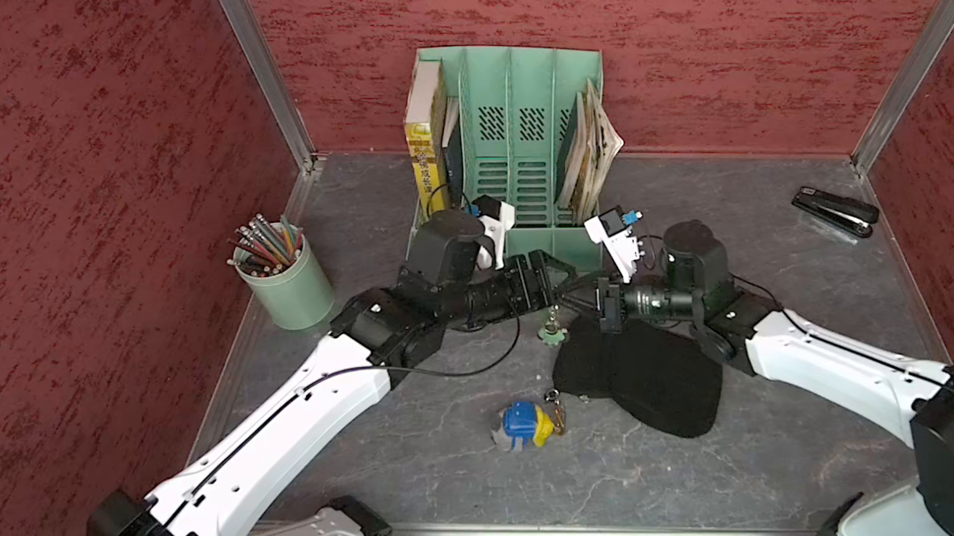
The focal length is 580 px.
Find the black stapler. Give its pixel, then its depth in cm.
(860, 217), 109.8 cm
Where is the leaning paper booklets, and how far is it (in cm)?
(597, 143), 95.1 cm
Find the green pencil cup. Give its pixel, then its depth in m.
(299, 295), 0.916 m
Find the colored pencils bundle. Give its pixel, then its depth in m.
(261, 246), 0.910 m
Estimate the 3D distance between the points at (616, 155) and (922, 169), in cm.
59.7
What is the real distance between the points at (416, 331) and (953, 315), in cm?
93.1
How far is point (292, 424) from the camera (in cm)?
45.8
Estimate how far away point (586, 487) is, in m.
0.825
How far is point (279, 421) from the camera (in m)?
0.457
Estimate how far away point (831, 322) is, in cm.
99.4
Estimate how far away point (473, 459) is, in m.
0.850
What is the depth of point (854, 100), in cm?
116.4
